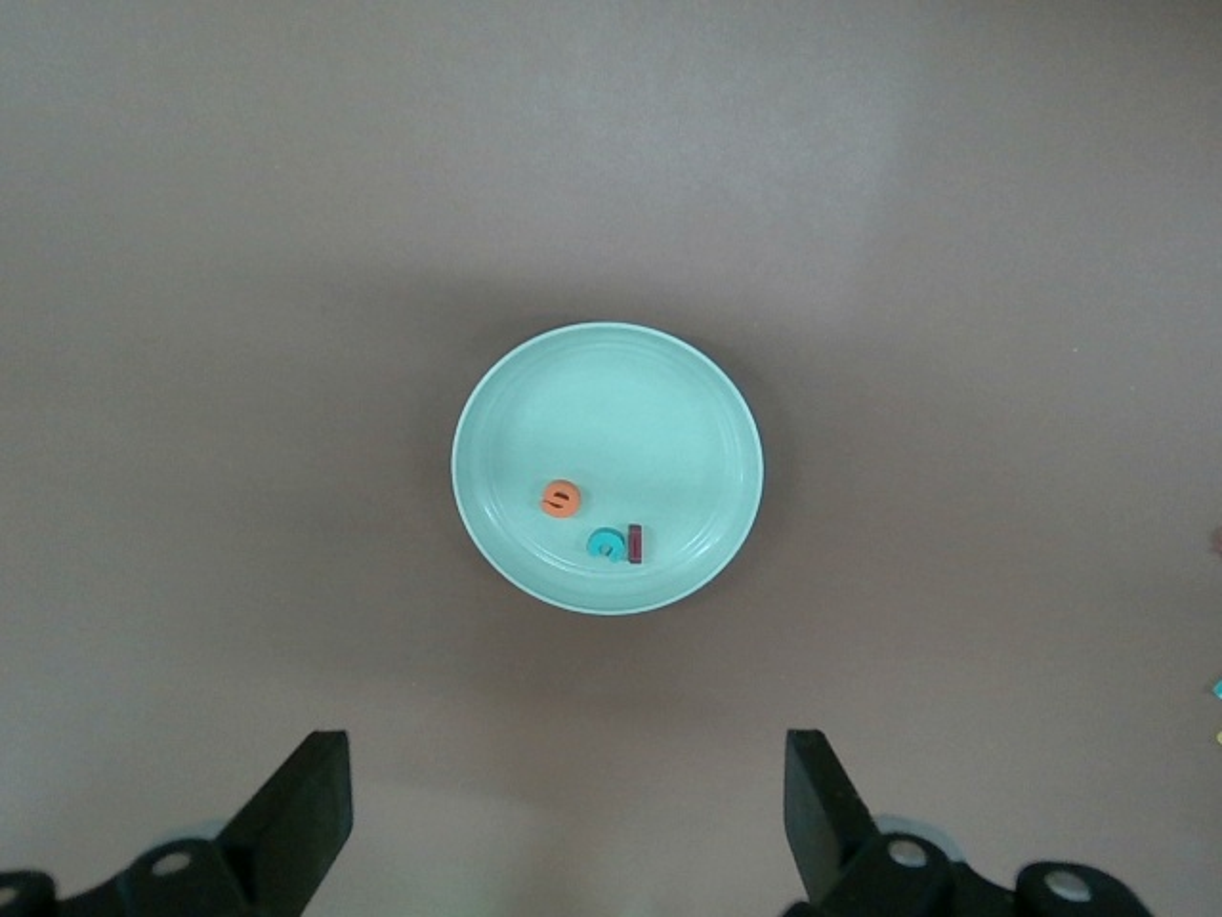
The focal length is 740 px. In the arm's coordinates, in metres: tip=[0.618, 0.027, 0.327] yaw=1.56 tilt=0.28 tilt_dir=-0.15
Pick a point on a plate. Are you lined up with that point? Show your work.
Plate: at (613, 409)
Going straight down, the gripper lands at: (619, 380)
Gap right in the picture ≈ -0.004 m
Gap up in the picture ≈ -0.019 m
Picture right, in the arm's axes = (cos(yaw), sin(yaw)) = (cos(1.56), sin(1.56)) = (0.011, 1.000)
Picture up, in the arm's axes = (-sin(yaw), cos(yaw)) = (-1.000, 0.011)
Move = gap right * picture right + gap up * picture up = -0.004 * (0.011, 1.000) + (-0.019) * (-1.000, 0.011) = (0.019, -0.004) m
Goal = tip + move = (0.618, 0.027) + (0.019, -0.004) = (0.637, 0.023) m
Distance to move = sqrt(0.019^2 + (-0.004)^2) = 0.019 m
Lined up (within 0.02 m)? 0.019 < 0.02, so yes
